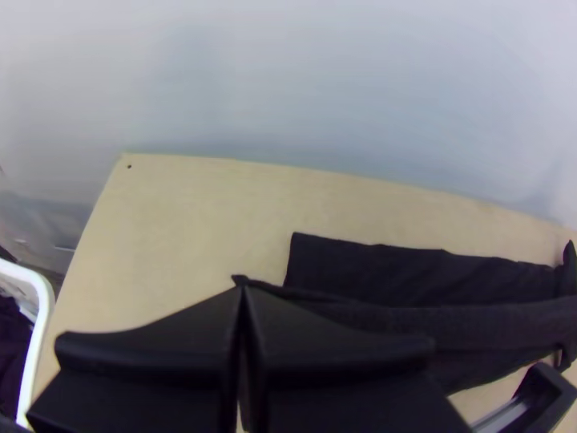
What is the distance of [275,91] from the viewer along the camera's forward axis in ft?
1.002

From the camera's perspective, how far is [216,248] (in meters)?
0.283

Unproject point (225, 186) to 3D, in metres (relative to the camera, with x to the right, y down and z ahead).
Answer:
(-0.077, -0.037, 0.333)

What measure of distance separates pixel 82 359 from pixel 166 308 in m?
0.231

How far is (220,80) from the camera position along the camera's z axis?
28.9 cm

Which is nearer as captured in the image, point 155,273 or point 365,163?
point 155,273

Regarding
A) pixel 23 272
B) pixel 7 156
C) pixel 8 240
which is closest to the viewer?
pixel 23 272

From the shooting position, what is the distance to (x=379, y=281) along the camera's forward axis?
27.8 cm

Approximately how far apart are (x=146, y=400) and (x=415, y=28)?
356mm

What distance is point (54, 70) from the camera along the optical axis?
22.8 centimetres

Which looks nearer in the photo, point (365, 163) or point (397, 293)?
point (397, 293)

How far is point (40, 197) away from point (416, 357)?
697 millimetres

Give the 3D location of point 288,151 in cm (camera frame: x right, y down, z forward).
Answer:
(0.1, -9.1, 38.1)

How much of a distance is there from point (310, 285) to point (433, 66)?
0.982 ft

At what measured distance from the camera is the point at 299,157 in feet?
1.280

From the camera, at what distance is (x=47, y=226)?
1.744 ft

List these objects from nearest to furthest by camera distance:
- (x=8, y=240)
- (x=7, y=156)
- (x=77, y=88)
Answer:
(x=77, y=88), (x=7, y=156), (x=8, y=240)

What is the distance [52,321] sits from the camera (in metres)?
0.197

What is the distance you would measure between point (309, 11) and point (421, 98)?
0.180 meters

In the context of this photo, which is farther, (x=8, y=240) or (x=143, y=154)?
(x=8, y=240)

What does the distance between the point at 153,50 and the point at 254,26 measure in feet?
0.385

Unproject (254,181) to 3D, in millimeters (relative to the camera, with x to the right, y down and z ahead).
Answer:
(-42, -44, 343)

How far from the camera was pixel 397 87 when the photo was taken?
301 millimetres
